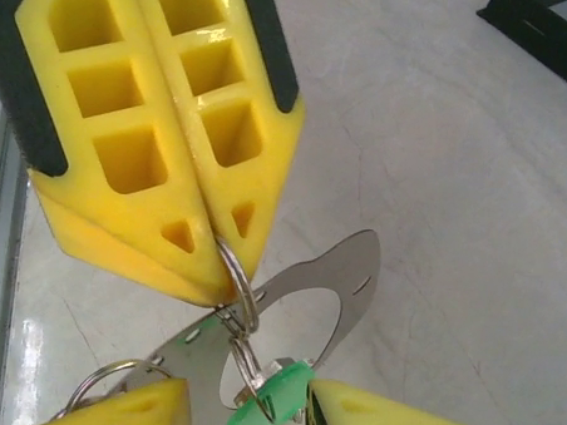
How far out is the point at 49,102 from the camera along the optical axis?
0.074 m

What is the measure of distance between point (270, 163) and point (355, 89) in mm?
331

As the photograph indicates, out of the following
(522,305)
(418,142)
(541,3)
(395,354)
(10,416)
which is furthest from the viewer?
(541,3)

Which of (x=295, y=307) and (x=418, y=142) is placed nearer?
(x=295, y=307)

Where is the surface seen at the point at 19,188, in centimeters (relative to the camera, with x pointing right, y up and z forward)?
(-17.8, 1.6, 31.8)

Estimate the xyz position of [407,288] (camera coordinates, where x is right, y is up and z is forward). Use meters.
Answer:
(0.074, -0.046, 0.304)

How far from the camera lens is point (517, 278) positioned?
31.7cm

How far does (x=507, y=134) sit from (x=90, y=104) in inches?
14.65

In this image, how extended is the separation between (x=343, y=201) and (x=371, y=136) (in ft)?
0.223

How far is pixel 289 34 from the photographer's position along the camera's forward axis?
0.437 meters

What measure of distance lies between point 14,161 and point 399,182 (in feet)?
0.886

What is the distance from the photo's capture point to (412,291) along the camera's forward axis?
30.3 cm

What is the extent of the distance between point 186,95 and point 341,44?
0.379m

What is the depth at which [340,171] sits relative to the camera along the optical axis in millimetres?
353

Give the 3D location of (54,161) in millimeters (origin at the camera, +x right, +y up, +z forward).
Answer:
(-36, 8, 74)

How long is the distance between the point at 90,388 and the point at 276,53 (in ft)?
0.722

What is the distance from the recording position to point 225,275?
0.285 ft

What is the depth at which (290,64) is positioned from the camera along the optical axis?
94mm

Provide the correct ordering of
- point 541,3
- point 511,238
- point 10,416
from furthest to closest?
point 541,3, point 511,238, point 10,416

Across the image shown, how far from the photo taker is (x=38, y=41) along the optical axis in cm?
7.4

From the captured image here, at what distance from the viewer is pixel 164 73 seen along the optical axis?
3.28 inches

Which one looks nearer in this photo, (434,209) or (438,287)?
(438,287)

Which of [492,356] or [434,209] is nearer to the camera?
[492,356]
